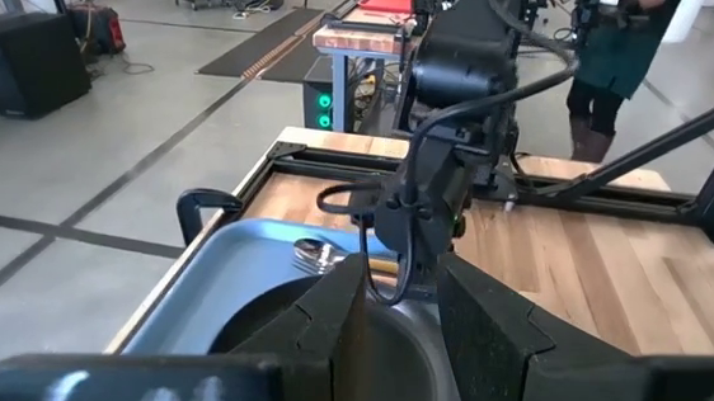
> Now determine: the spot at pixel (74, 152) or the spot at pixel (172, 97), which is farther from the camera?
spot at pixel (172, 97)
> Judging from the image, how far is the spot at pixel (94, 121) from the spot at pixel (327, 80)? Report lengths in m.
1.74
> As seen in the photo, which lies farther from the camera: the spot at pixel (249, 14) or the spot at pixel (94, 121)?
spot at pixel (249, 14)
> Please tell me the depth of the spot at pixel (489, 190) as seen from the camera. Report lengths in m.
0.69
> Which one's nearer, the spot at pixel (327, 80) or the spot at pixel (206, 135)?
spot at pixel (327, 80)
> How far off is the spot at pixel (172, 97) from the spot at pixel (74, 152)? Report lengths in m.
0.94
